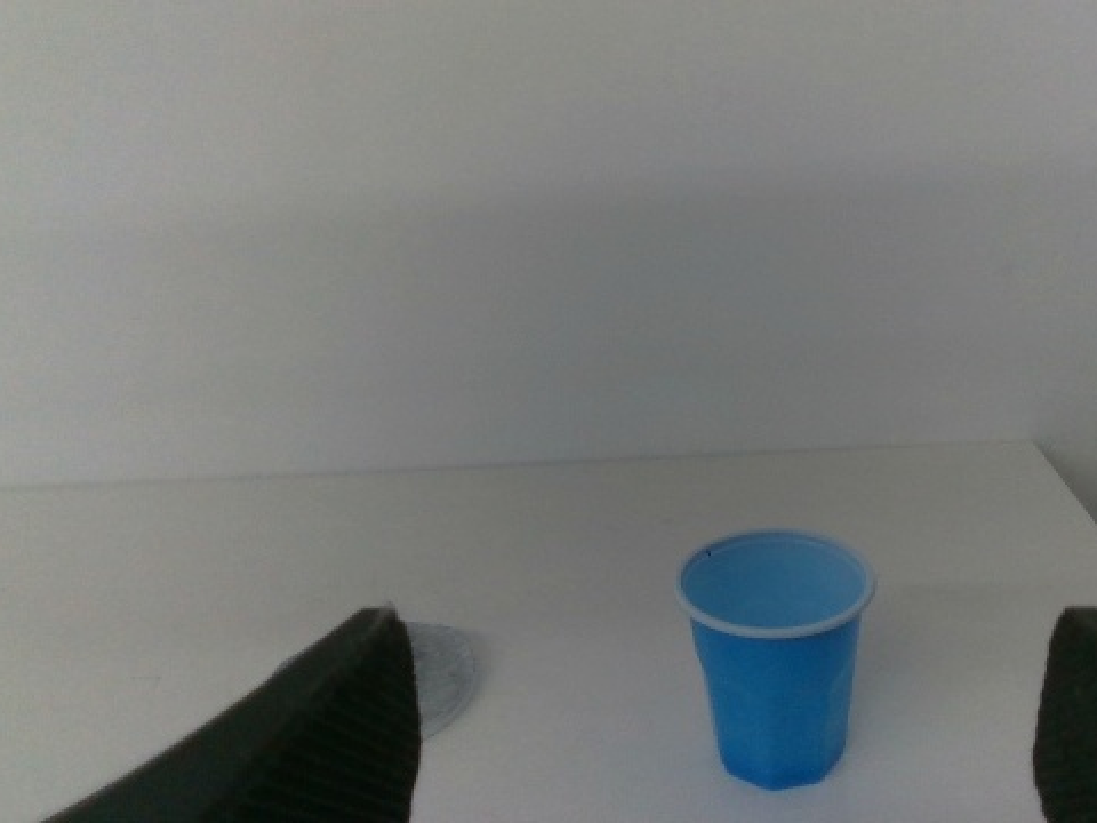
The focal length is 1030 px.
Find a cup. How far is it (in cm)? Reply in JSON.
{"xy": [782, 689], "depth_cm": 35.8}
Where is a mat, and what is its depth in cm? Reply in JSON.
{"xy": [442, 670], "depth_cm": 45.2}
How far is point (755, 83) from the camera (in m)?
0.59
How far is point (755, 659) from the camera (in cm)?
35.3
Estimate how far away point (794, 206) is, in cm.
61.6
